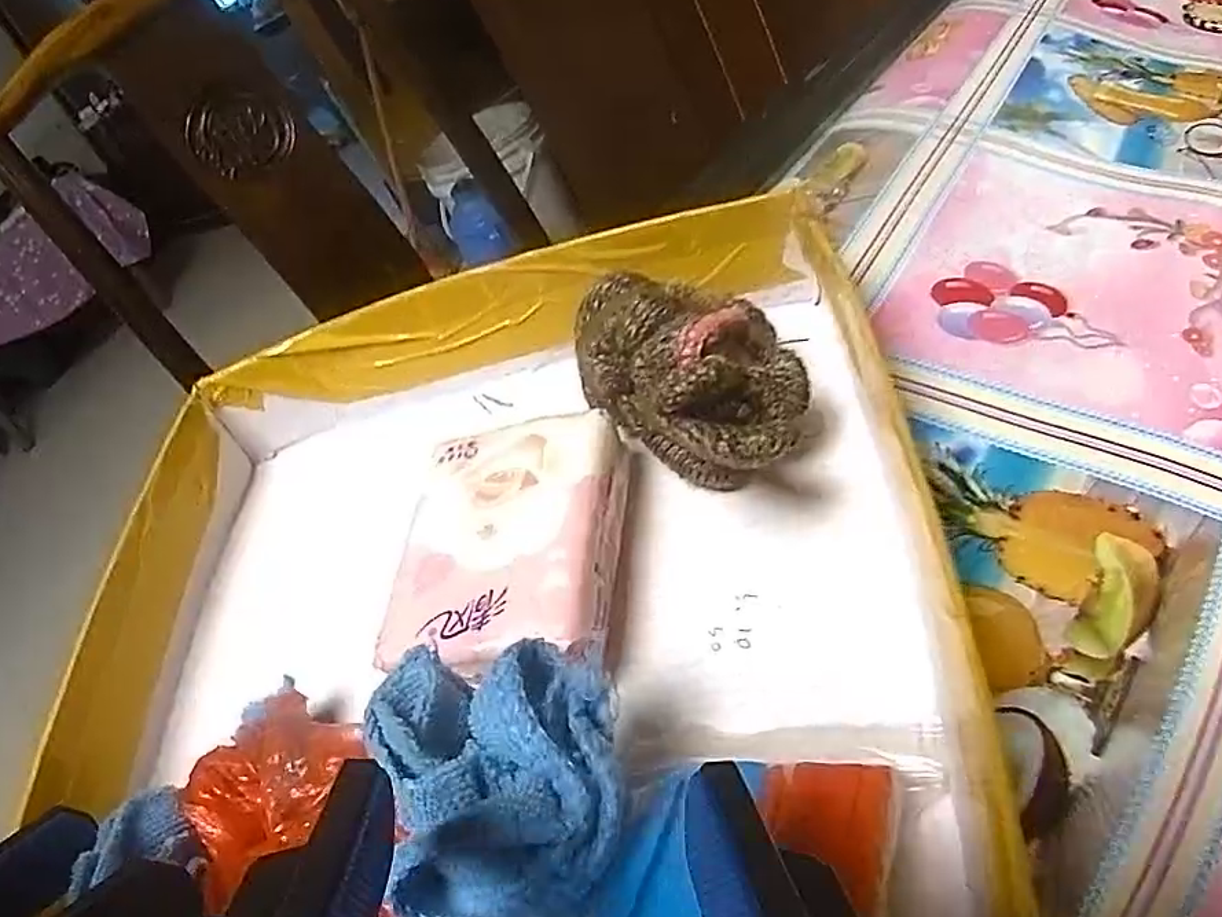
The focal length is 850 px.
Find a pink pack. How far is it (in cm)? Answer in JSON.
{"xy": [520, 513], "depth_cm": 21.4}
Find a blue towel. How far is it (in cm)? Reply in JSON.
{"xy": [505, 774], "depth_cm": 15.0}
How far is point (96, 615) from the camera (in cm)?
24.0
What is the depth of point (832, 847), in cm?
13.9
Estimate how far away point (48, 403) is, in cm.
323.8
